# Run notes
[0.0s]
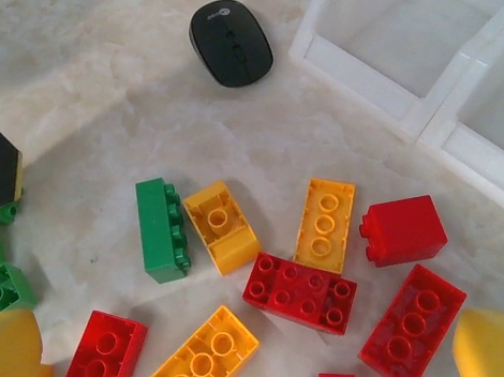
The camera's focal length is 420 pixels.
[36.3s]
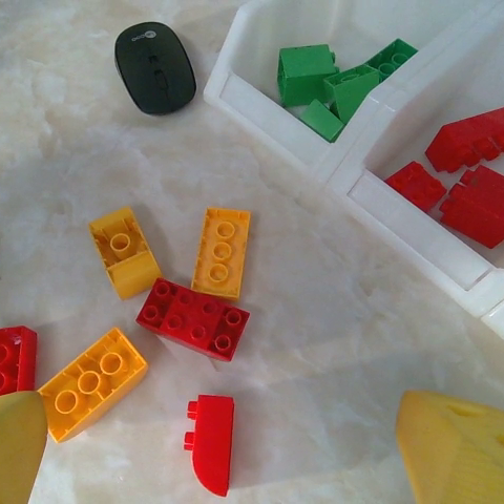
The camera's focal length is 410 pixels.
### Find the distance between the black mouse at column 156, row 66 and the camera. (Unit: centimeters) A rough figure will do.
33 cm.

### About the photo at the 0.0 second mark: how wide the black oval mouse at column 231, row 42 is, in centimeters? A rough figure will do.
6 cm.

